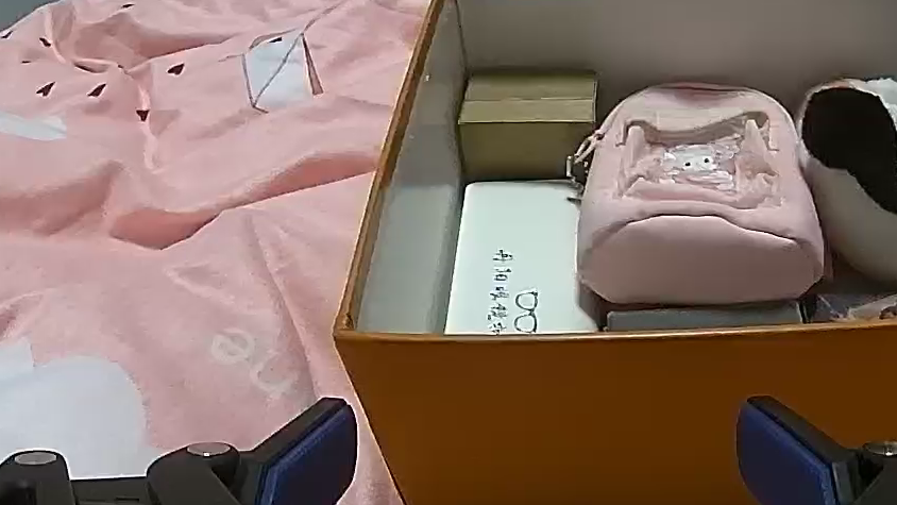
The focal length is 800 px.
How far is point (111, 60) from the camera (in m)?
0.500
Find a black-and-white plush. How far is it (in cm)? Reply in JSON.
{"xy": [890, 172], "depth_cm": 28.2}
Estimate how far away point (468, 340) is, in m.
0.179
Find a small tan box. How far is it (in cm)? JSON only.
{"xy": [528, 124], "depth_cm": 34.1}
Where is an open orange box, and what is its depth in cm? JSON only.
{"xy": [650, 417], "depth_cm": 19.5}
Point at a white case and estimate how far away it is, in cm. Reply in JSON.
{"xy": [512, 273], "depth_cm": 31.3}
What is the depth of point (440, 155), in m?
0.313
